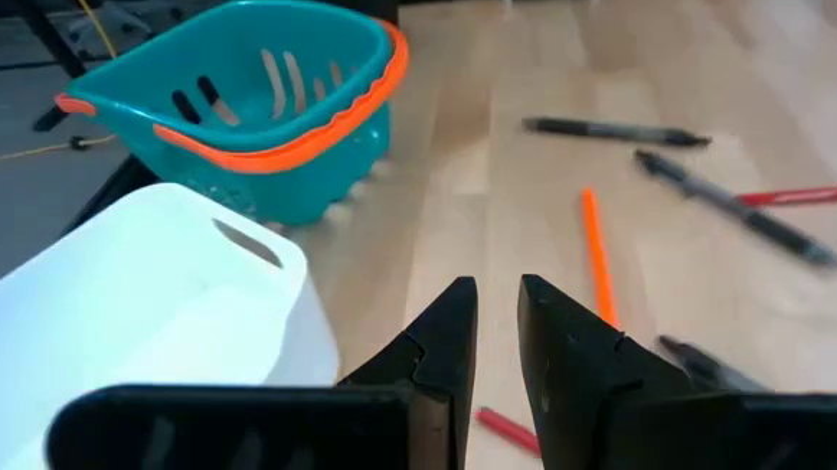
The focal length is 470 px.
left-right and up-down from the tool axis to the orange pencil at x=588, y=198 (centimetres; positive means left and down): (-8, 4)
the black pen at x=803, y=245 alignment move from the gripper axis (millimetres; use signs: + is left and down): (-189, 51)
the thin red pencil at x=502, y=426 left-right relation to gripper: right
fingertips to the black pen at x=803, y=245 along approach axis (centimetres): 15
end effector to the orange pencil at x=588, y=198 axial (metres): 0.21
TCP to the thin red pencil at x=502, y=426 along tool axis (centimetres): 8
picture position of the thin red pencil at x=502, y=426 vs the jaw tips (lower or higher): lower
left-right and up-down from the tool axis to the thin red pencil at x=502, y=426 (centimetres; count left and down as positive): (-1, 11)
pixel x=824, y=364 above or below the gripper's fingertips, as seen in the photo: below
